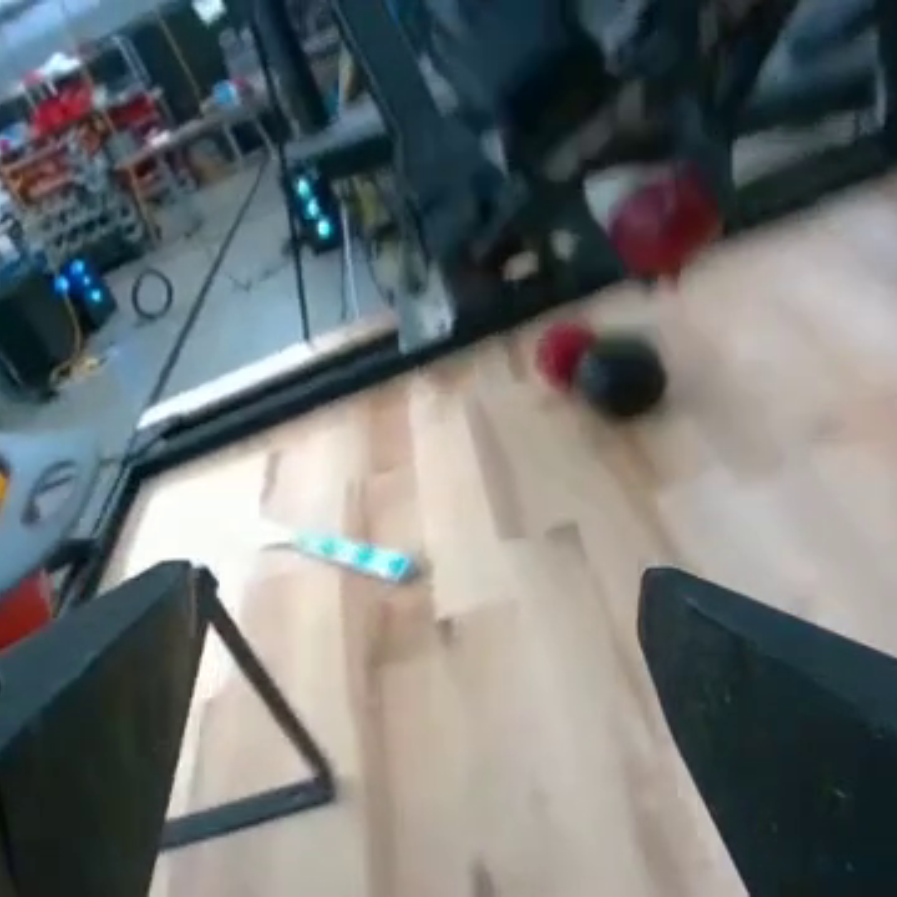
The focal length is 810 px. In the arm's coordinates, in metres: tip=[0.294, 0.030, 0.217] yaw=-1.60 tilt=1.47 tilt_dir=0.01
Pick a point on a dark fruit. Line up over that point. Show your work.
Dark fruit: at (621, 377)
Spot straight below the gripper: below the picture
Offset right in the picture ~ 0.102 m
Offset up in the picture ~ 0.377 m
Picture right, in the arm's axes = (cos(yaw), sin(yaw)) = (cos(-1.60), sin(-1.60)) = (-0.029, -1.000)
Picture up, in the arm's axes = (-sin(yaw), cos(yaw)) = (1.000, -0.029)
Move = offset right * picture right + offset up * picture up = 0.102 * (-0.029, -1.000) + 0.377 * (1.000, -0.029) = (0.374, -0.113) m
New position = tip + move = (0.294, 0.030) + (0.374, -0.113) = (0.668, -0.083) m
Length of the move = sqrt(0.374**2 + (-0.113)**2) = 0.391 m
Already lined up (within 0.02 m)? 0.391 >= 0.02, so no
